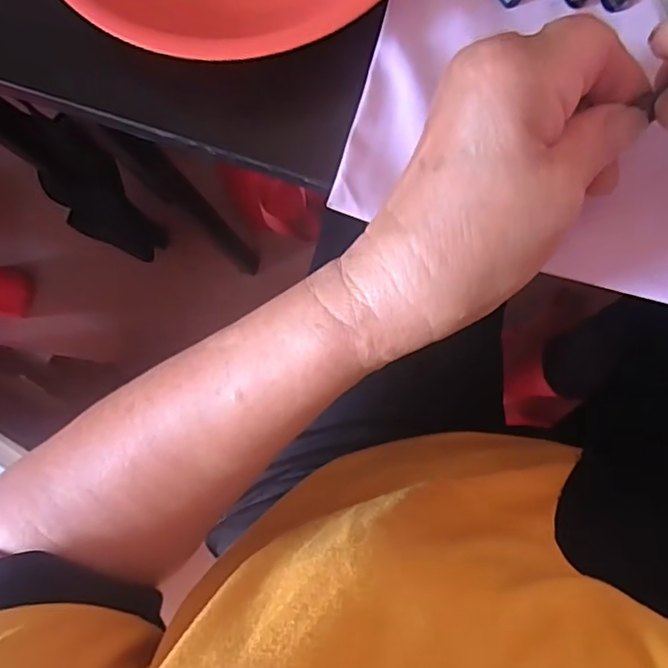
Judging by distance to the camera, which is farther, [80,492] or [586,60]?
[80,492]

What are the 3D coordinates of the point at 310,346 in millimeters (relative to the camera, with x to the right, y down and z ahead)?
(-7, 5, 197)

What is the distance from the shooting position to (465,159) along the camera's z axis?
172 mm

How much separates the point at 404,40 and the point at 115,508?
0.779 ft

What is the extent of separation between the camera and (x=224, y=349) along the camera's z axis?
0.218 metres

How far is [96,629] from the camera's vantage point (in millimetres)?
208

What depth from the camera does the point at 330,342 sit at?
19.4cm

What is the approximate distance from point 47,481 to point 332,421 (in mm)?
184

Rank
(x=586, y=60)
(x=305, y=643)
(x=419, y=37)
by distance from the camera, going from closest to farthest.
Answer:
(x=305, y=643), (x=586, y=60), (x=419, y=37)

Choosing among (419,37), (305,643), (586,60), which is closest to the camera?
(305,643)

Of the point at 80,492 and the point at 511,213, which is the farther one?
the point at 80,492

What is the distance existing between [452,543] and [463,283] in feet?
0.327

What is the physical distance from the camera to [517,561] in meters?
0.197

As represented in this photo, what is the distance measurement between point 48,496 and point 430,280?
0.181 metres

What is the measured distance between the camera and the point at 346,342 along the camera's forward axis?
193 mm

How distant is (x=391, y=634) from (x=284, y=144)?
0.753ft

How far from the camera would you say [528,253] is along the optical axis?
177mm

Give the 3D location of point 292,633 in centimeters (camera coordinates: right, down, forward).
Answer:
(-1.2, 9.2, 16.2)

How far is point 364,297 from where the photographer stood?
19.1cm

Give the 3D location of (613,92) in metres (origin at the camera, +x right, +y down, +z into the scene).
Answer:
(0.103, -0.087, 0.203)

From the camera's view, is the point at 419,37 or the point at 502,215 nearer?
the point at 502,215

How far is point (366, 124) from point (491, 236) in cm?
11.4

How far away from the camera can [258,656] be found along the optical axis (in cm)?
15.6
